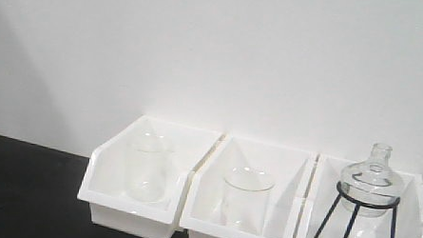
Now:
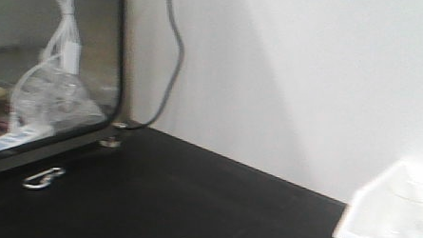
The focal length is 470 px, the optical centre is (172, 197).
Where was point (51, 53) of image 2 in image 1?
out of view
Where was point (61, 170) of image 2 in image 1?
out of view
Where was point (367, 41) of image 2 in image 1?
[90, 2]
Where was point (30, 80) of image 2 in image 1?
out of view
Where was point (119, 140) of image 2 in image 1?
out of view
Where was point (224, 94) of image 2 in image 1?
out of view
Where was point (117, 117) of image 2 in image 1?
out of view
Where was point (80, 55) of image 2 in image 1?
out of view
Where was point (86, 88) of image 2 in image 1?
out of view
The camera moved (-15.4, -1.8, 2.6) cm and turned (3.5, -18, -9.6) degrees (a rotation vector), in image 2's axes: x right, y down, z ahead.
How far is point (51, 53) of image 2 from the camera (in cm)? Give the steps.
Match in image 1: out of view, so can't triangulate
Depth by eye: about 88.2 cm
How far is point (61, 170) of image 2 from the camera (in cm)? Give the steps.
Match in image 1: out of view, so can't triangulate
Depth by eye: about 91.1 cm
